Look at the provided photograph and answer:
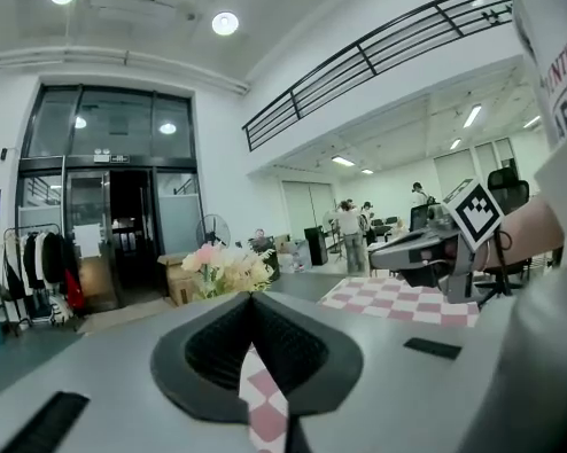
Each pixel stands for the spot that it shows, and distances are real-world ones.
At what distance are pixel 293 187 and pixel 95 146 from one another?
462.5 centimetres

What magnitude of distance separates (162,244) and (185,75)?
142.39 inches

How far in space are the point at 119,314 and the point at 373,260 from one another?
10.467 feet

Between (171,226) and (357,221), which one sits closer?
(171,226)

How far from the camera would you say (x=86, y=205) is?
64.35 inches

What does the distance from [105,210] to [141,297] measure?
5.495 ft

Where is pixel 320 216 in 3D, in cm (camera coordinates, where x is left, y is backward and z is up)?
(-119.4, -557.8, 31.8)

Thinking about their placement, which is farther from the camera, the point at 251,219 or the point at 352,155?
the point at 352,155

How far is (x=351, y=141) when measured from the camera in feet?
11.071

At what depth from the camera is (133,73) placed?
5.843 feet

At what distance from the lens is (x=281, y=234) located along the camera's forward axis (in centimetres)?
423.0

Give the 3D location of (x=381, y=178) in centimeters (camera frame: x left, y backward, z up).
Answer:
(-333.8, -548.9, 153.3)

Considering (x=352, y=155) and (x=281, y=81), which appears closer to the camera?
(x=281, y=81)

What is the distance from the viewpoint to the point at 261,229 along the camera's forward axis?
11.309 ft

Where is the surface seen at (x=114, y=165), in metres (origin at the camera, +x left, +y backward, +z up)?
(2.796, -1.933, 0.982)

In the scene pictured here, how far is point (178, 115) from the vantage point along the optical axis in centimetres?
287.2

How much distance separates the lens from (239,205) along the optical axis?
136.12 inches

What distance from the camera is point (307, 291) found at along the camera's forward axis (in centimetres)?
265.4

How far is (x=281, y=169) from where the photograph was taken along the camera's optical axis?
4567 mm

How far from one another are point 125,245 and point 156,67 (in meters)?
3.628

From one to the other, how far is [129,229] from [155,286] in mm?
1173
